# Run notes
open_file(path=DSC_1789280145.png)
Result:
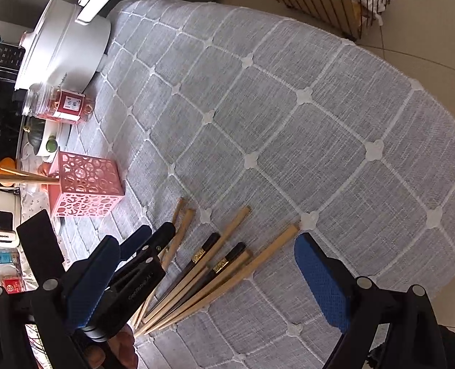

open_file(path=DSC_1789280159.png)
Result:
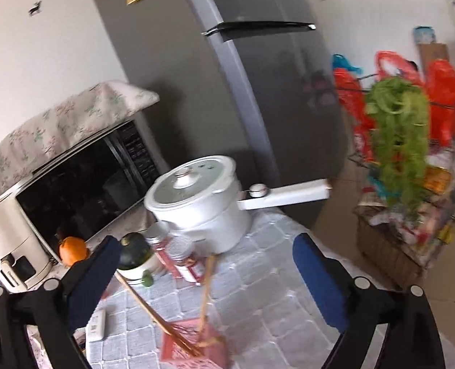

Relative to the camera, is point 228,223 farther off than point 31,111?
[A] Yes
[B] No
B

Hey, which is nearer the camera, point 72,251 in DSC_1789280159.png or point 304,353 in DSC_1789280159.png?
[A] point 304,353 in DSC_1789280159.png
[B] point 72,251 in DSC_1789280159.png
A

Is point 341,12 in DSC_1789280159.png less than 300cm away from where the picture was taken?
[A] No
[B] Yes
B

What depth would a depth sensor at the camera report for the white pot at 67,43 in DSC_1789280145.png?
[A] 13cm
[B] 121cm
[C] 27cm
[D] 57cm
C

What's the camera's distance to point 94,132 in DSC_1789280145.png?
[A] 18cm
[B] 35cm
B

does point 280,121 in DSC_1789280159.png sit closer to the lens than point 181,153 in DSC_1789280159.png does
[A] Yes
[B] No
A

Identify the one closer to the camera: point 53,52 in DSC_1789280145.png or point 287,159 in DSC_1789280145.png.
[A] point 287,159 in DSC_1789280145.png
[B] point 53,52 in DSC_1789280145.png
A

